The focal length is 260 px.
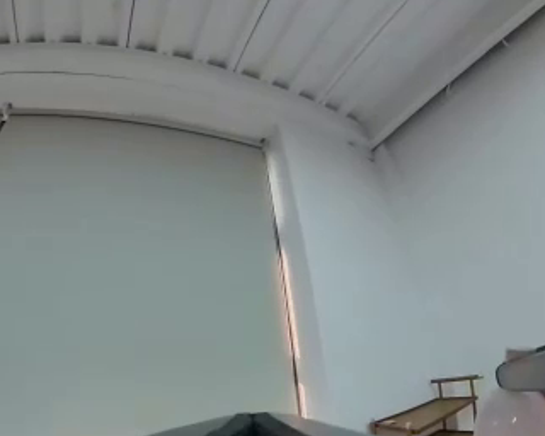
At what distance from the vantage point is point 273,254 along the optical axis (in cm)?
152.2

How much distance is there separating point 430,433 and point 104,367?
6.390ft

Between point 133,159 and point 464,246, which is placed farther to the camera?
point 464,246

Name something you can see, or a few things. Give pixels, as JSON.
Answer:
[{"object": "bottle", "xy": [515, 426]}]

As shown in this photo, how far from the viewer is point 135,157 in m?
1.405

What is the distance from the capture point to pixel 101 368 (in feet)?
2.590

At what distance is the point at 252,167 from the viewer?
71.60 inches

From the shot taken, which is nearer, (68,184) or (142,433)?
(142,433)

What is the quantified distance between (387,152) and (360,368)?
73.12 inches

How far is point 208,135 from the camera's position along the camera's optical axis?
5.821ft

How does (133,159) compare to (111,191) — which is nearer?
(111,191)

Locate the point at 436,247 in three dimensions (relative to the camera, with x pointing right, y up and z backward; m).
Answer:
(1.218, -0.167, -1.769)

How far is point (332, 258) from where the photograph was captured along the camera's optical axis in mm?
1457

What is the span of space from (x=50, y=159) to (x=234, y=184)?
1.086 meters

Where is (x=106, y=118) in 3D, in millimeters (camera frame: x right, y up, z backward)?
(-1013, 683, -1457)

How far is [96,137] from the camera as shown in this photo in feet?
4.445

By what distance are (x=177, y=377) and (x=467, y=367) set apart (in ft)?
5.947

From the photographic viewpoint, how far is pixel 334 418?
959mm
